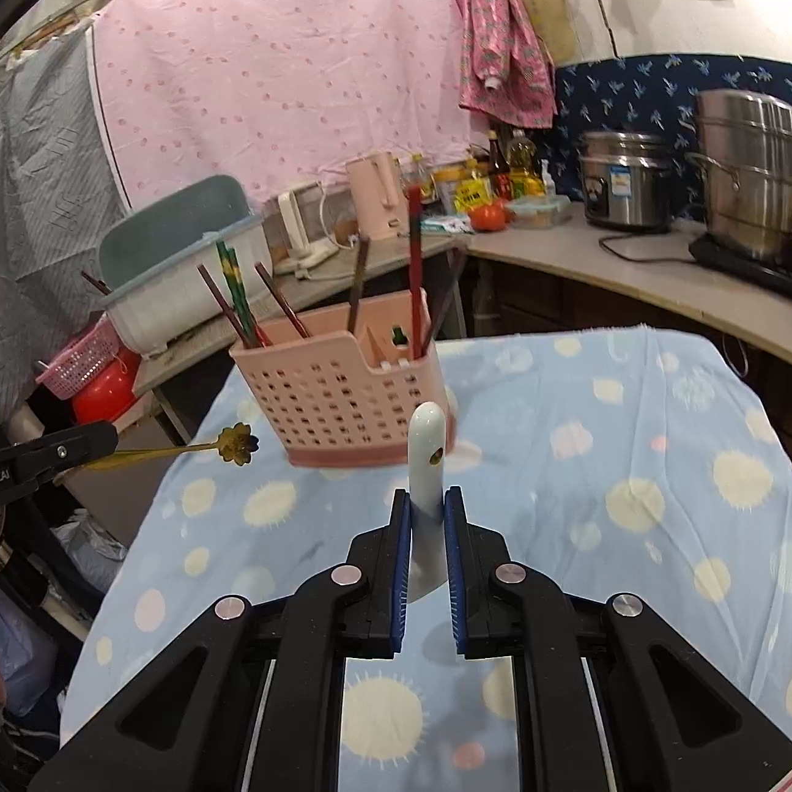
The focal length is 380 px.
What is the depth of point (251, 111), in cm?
68.8
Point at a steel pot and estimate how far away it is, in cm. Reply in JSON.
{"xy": [625, 169], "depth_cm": 66.4}
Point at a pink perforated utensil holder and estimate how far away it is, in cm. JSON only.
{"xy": [336, 409], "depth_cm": 33.9}
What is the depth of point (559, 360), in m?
0.426
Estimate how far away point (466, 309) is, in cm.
107.3
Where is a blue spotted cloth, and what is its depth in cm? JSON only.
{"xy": [621, 459], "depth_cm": 30.3}
